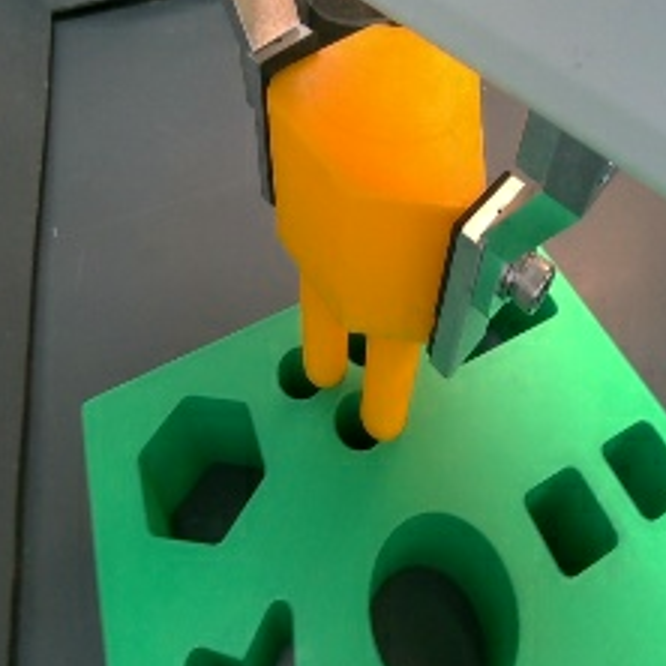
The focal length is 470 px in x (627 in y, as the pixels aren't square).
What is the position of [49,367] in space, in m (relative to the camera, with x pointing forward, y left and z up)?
(0.276, 0.168, -0.015)

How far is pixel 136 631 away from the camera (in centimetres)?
16.2

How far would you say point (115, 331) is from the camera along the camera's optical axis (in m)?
0.288

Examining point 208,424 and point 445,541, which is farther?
point 208,424

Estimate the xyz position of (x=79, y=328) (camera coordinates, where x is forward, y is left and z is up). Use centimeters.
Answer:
(28.9, 15.7, 0.2)

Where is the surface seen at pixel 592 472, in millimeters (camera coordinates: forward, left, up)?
(186, -104, -42)

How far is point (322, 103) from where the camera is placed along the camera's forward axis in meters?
0.134

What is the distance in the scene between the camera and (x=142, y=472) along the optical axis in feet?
0.637

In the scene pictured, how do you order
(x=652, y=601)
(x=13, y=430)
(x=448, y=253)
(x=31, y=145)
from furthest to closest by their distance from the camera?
(x=31, y=145) > (x=13, y=430) > (x=652, y=601) > (x=448, y=253)

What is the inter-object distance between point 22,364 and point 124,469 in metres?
0.124

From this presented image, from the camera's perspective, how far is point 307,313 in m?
0.178

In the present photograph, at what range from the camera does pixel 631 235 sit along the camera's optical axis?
318 mm

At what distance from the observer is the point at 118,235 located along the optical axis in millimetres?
327

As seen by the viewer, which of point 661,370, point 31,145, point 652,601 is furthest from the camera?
point 31,145

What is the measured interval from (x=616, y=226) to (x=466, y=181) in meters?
0.256

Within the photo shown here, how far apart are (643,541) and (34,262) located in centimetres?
35.7

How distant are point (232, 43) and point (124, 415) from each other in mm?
338

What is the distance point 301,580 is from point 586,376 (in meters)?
0.140

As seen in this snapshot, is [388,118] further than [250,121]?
No

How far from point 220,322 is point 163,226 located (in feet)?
0.270

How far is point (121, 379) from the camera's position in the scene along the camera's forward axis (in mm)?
271

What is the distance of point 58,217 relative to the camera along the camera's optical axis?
1.107 feet

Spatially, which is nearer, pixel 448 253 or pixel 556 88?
pixel 556 88
